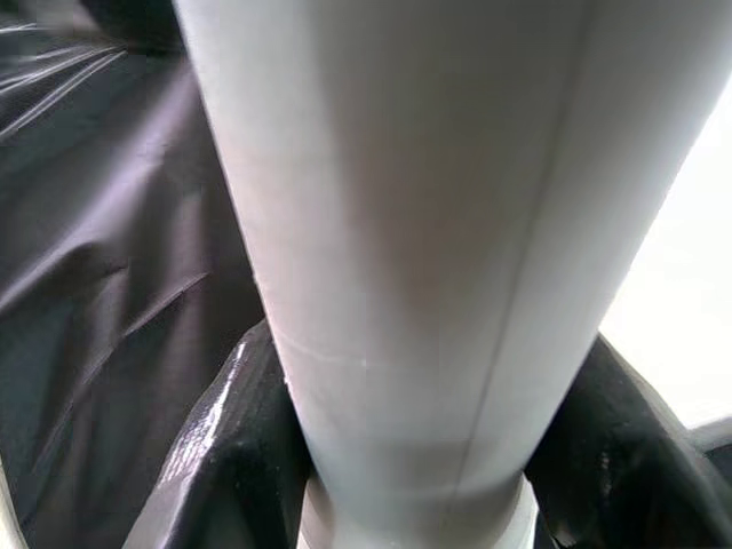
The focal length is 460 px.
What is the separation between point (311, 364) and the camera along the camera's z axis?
57mm

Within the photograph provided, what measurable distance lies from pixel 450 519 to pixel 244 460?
31mm

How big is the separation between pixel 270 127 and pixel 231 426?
37 millimetres

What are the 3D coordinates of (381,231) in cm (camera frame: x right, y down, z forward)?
(0.2, -0.4, 5.1)

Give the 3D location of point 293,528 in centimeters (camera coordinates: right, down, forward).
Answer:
(-1.0, 3.5, 6.3)

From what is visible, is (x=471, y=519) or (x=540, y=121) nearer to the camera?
(x=540, y=121)

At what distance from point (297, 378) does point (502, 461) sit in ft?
0.097

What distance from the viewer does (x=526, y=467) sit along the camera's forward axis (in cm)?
6.8

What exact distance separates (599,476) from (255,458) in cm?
4.4

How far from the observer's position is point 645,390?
2.42 inches

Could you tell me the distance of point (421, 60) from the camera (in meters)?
0.041

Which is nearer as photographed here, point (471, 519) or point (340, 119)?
point (340, 119)

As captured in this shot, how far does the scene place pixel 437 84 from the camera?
0.042 m

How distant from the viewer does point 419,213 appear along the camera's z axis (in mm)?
49

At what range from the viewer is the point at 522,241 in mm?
51

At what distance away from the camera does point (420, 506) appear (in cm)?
6.4

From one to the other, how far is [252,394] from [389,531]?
30mm

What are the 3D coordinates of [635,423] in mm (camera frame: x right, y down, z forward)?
(34, 19, 58)

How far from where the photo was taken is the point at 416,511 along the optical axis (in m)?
0.065
